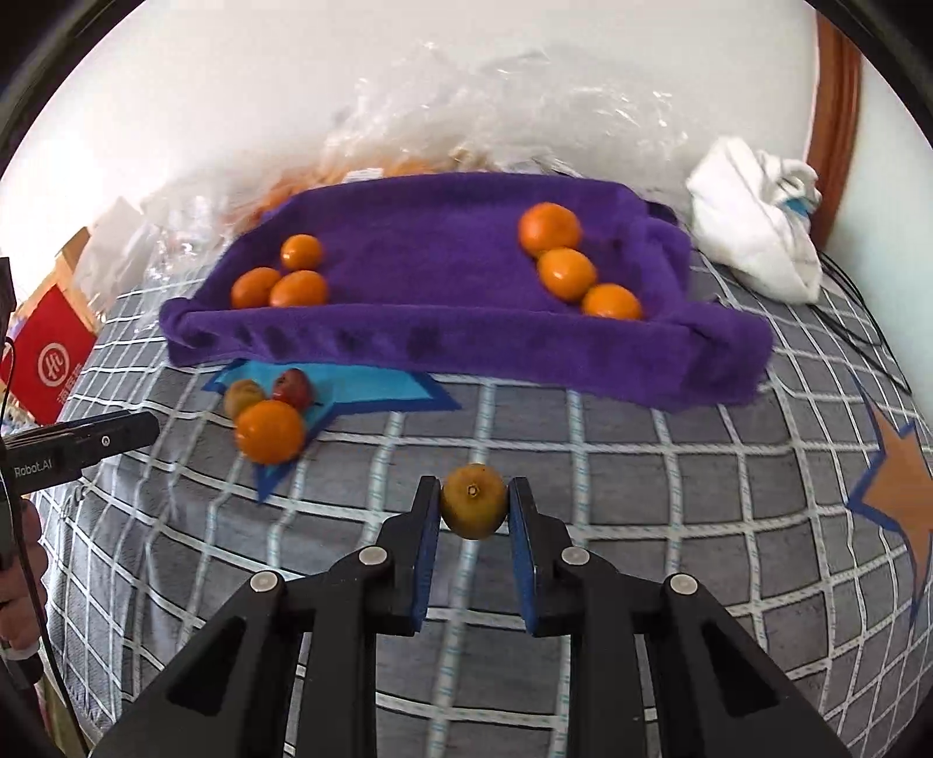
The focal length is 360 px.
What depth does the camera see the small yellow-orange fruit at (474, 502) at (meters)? About 0.104 m
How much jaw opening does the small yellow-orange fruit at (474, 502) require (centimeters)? About 2.0 cm
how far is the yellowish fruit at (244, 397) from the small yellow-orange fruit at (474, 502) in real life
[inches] About 5.4 in
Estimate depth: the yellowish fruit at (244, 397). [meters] About 0.161 m
